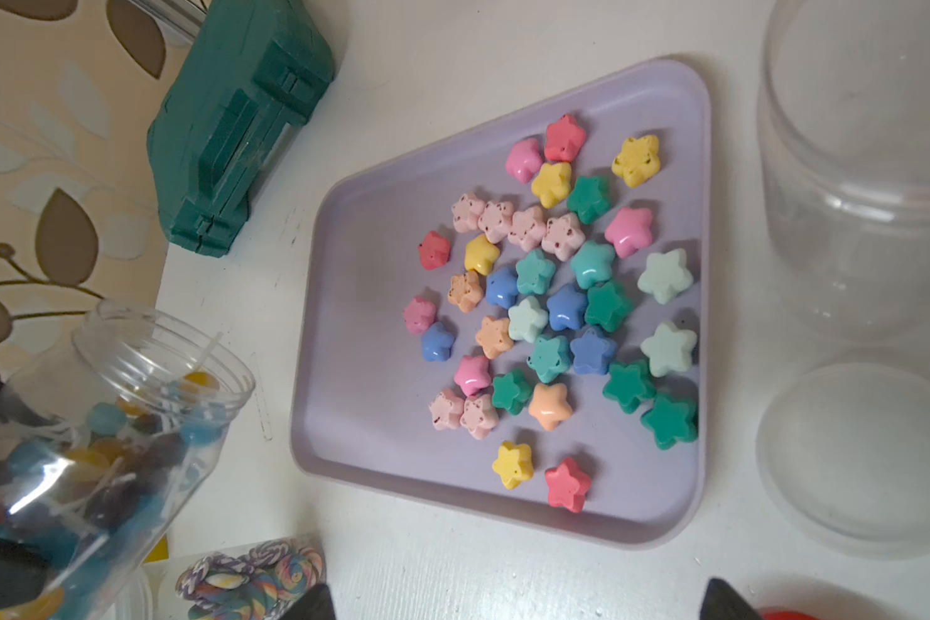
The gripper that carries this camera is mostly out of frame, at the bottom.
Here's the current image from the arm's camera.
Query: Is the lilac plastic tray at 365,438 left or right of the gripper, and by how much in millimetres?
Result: 103 mm to the left
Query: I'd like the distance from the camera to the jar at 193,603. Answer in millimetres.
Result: approx. 245 mm
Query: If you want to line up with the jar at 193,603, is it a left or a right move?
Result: left
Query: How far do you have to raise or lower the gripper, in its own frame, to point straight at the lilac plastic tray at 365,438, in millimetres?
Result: 88 mm down
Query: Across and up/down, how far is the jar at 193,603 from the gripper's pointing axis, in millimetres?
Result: 184 mm to the left and 136 mm down
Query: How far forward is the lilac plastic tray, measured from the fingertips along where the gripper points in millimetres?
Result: approx. 185 mm
